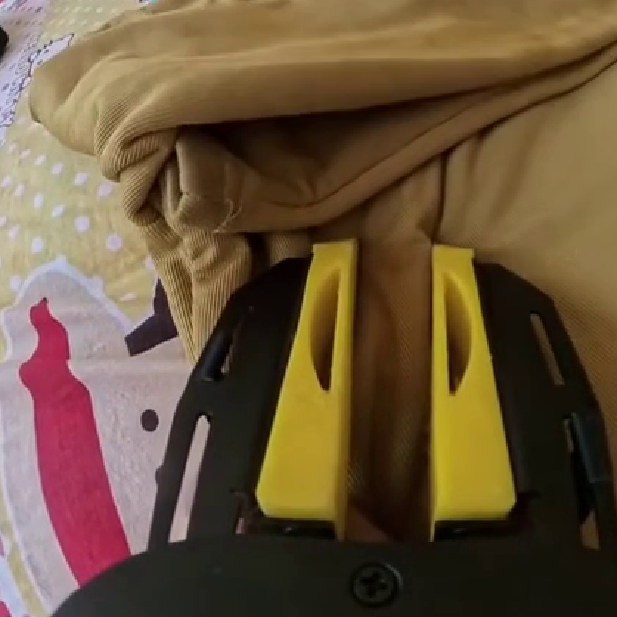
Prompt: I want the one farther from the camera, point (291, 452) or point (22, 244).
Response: Point (22, 244)

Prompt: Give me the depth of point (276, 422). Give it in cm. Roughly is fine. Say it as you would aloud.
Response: Eight centimetres

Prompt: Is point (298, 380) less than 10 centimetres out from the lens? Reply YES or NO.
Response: YES

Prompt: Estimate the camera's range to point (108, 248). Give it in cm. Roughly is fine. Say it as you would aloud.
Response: Seventeen centimetres

